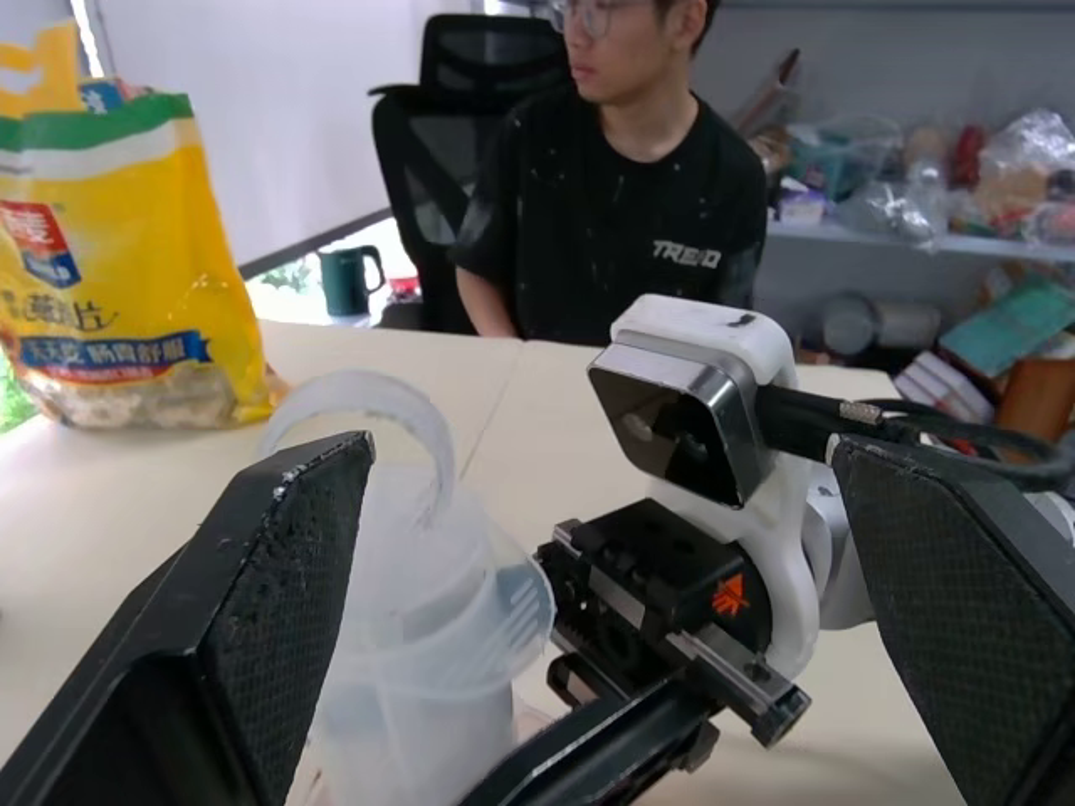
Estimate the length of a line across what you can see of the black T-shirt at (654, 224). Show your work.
Actual size ≈ 40.9 cm
Endpoints: (470, 204), (764, 237)
Size in the image = √((764 - 470)² + (237 - 204)²) = 296 px
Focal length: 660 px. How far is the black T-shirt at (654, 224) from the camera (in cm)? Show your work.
Distance from the camera = focal length · actual size / size in the image = 660 · 40.9 / 296 = 91.2 cm
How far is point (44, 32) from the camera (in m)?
0.378
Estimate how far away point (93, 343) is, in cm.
45.3
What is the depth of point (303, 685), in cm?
7.3
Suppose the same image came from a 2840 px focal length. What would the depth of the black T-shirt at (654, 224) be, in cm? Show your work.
Distance from the camera = focal length · actual size / size in the image = 2840 · 40.9 / 296 = 392.4 cm
